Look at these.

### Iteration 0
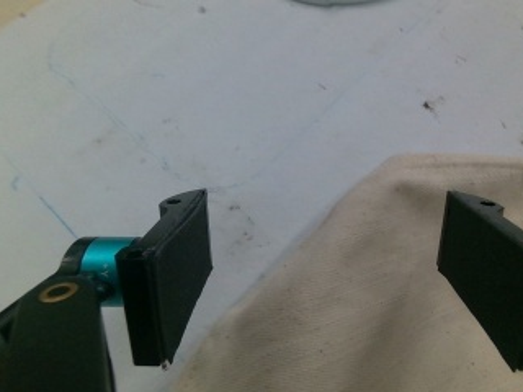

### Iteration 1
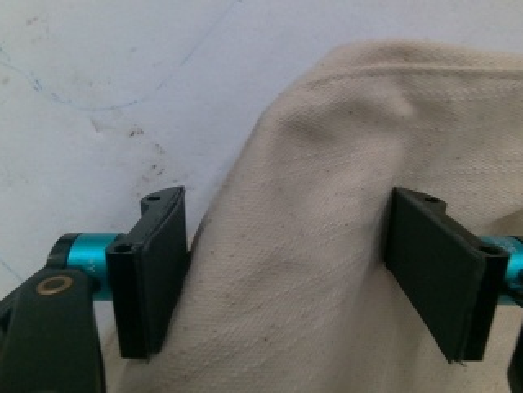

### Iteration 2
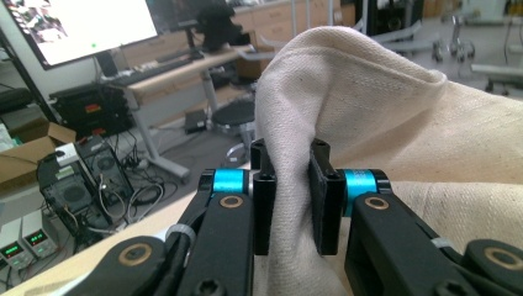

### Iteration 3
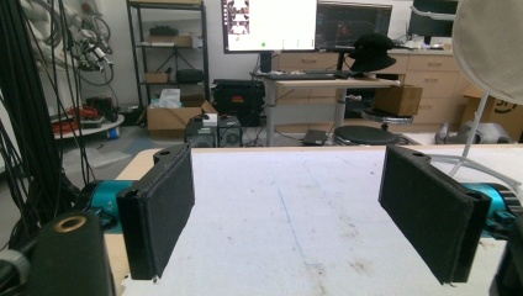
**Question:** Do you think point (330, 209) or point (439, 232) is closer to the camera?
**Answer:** In the comparison between point (330, 209) and point (439, 232), the closer to the camera is point (439, 232).

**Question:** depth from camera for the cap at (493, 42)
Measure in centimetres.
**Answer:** Judging by eye, the cap at (493, 42) is 23.2 cm from the camera.

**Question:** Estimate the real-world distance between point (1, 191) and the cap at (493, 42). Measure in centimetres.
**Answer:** The cap at (493, 42) lies at a distance from point (1, 191) of about 242.1 cm.

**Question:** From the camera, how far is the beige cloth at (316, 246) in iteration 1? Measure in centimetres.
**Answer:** Looking through the camera, the beige cloth at (316, 246) in iteration 1 is about 8.3 cm away.

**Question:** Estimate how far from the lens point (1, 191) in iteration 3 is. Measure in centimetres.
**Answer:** Point (1, 191) in iteration 3 lies at roughly 171.6 cm from the camera.

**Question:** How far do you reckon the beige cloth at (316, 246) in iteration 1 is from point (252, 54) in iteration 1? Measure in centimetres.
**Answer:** In the real scene, the beige cloth at (316, 246) in iteration 1 and point (252, 54) in iteration 1 are separated by 7.9 cm, point to point.

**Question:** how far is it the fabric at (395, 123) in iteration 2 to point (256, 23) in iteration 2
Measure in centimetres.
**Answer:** The vector from the fabric at (395, 123) in iteration 2 to point (256, 23) in iteration 2 has a length of 287.4 cm.

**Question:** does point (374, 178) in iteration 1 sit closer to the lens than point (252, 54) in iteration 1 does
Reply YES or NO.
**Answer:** YES

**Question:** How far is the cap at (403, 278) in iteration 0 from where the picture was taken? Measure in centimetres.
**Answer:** The z-distance from the camera to the cap at (403, 278) in iteration 0 is 11.1 cm.

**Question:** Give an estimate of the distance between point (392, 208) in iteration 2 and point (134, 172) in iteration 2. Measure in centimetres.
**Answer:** Between point (392, 208) in iteration 2 and point (134, 172) in iteration 2, the distance is 201.1 cm.

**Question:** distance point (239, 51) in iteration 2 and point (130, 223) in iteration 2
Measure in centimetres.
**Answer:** Point (239, 51) in iteration 2 and point (130, 223) in iteration 2 are 118.8 cm apart.

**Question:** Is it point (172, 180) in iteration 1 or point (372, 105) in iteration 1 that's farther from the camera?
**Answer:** Of the two, point (172, 180) in iteration 1 and point (372, 105) in iteration 1, the farther is point (172, 180) in iteration 1.

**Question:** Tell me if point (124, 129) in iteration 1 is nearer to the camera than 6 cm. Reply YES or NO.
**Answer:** NO

